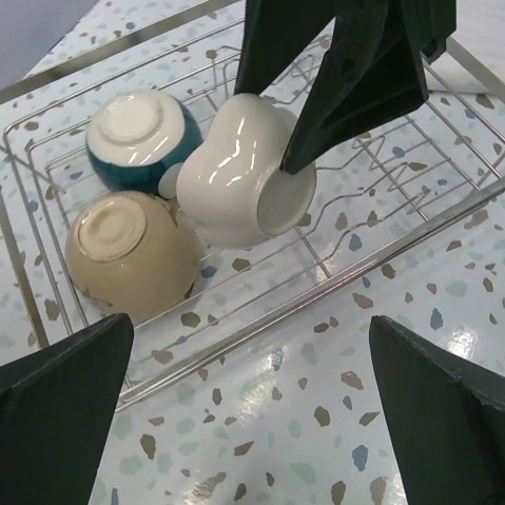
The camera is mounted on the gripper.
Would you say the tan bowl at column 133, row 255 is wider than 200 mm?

no

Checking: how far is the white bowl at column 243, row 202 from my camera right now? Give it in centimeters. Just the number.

22.5

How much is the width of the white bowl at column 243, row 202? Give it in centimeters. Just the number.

7.5

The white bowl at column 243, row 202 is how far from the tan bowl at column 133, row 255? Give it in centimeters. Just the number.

13.3

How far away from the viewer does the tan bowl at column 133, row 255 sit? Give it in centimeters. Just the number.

31.7

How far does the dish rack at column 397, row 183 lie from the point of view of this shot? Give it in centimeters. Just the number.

42.8

